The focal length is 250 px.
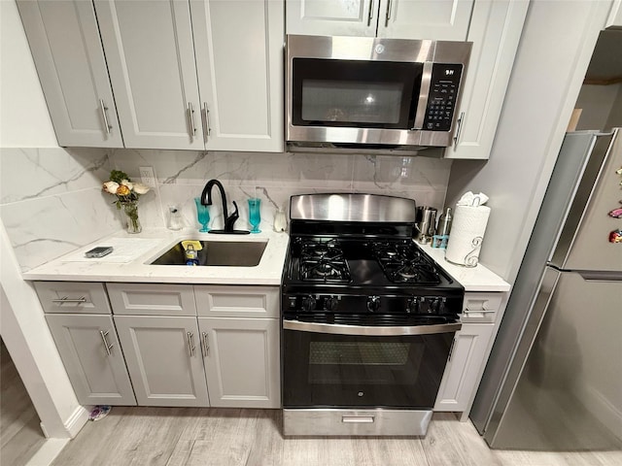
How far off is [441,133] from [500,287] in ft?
2.49

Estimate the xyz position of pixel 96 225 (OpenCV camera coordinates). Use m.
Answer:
(-1.25, -0.04, 1.49)

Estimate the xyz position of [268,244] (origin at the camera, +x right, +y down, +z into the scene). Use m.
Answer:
(-0.25, 0.07, 1.51)

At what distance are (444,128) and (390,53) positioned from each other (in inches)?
16.3

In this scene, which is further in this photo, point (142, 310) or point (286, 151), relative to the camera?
point (286, 151)

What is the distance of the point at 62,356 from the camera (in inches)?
50.8

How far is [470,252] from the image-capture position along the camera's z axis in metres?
1.28

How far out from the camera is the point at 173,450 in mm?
1315

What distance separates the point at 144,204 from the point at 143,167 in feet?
0.78

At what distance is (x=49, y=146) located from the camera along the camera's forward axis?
122cm

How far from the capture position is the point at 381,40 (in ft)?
3.51

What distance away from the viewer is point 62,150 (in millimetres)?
1277

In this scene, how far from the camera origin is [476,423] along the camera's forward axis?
4.75 feet

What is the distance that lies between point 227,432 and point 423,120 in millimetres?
1913

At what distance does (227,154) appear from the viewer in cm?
159

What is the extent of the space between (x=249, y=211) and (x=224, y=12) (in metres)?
0.99

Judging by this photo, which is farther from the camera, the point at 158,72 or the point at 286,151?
the point at 286,151

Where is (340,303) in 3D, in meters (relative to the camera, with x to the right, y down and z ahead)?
(0.13, 0.30, 1.09)

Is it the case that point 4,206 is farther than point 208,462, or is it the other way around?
point 208,462

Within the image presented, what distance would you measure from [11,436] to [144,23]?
7.12 feet

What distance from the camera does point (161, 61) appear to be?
114 cm
